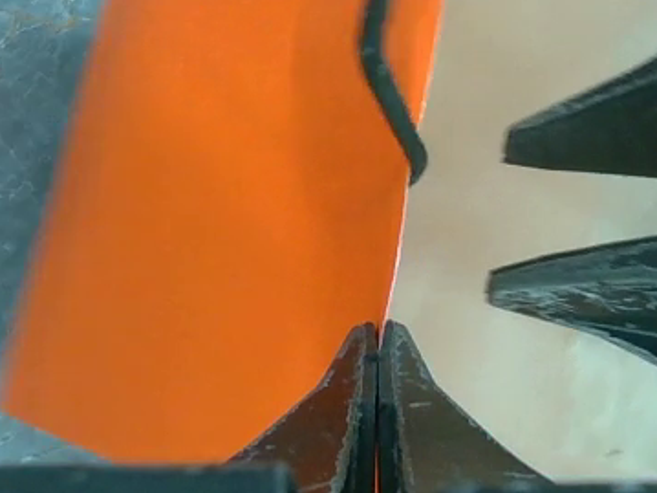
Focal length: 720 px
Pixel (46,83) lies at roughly 388 millimeters from the camera.
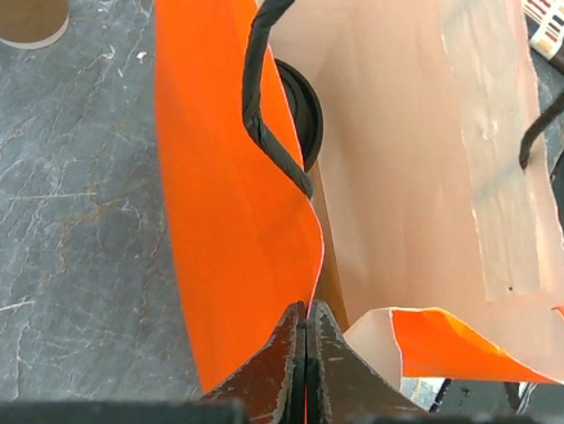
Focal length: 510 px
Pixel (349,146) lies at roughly 320 millimeters from the camera.
